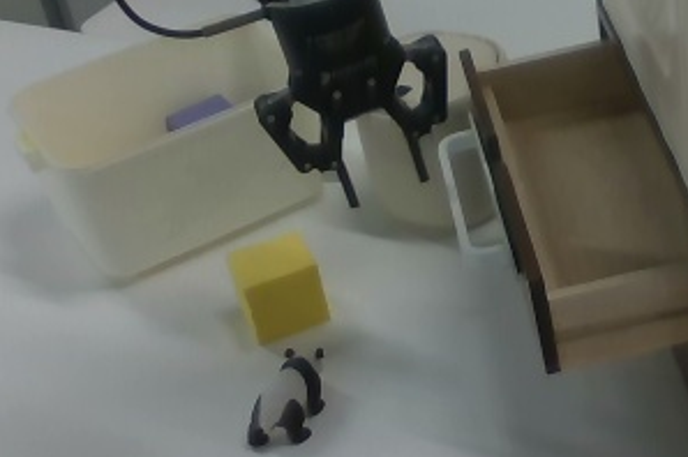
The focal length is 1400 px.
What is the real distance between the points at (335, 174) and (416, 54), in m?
0.106
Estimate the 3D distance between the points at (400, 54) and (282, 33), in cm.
8.7
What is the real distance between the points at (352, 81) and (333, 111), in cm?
2.4
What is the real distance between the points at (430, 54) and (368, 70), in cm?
4.5
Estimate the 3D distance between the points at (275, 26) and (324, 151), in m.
0.104
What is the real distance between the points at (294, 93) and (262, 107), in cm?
2.6
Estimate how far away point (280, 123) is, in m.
0.969
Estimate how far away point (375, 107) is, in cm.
98.6
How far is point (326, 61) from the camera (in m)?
0.929
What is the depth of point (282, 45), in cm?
93.9
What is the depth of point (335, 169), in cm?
100.0
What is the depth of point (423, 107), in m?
1.011
